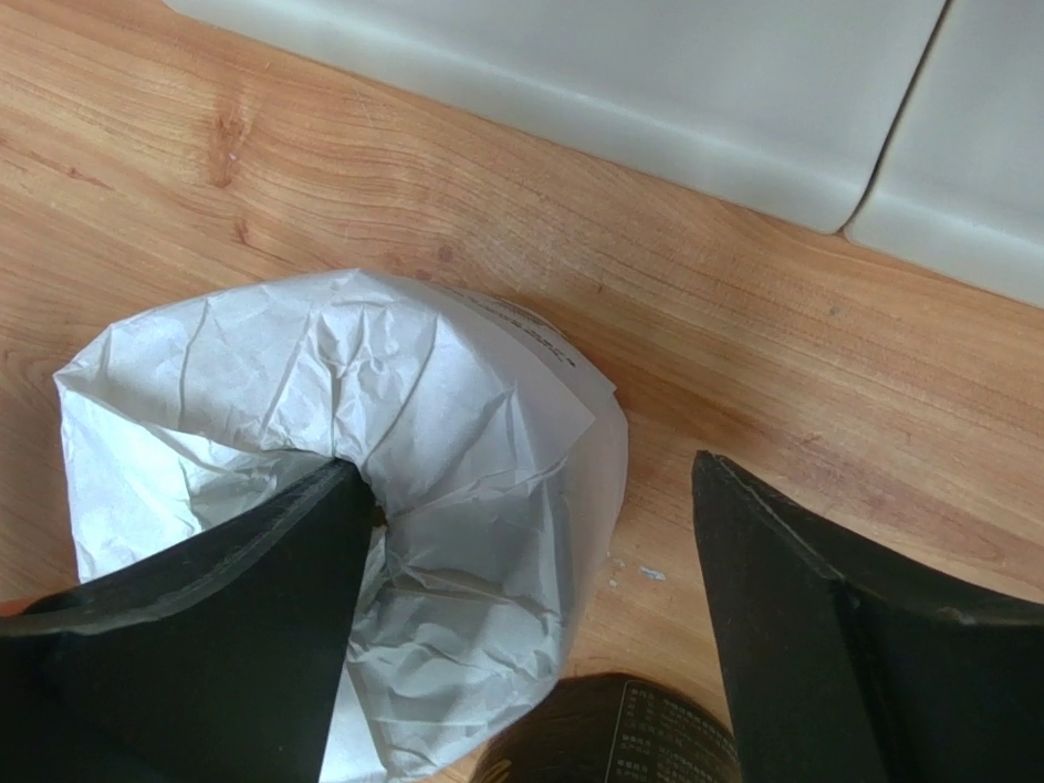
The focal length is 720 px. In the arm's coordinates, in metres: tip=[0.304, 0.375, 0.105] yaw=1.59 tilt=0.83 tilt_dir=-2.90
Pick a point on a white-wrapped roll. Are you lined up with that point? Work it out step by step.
White-wrapped roll: at (265, 377)
Where the gripper would land, going straight down: (528, 472)
Error right in the picture ≈ -0.042 m
Error up in the picture ≈ 0.021 m
Picture right, in the arm's axes = (cos(yaw), sin(yaw)) = (cos(1.59), sin(1.59)) = (-0.019, 1.000)
Picture up, in the arm's axes = (-sin(yaw), cos(yaw)) = (-1.000, -0.019)
Move = error right · picture right + error up · picture up = -0.042 · (-0.019, 1.000) + 0.021 · (-1.000, -0.019) = (-0.020, -0.042) m
Goal = tip + move = (0.304, 0.375) + (-0.020, -0.042) = (0.284, 0.333) m
Distance to move = √((-0.020)² + (-0.042)²) = 0.047 m
Lined up (within 0.02 m)? 0.047 ≥ 0.02, so no
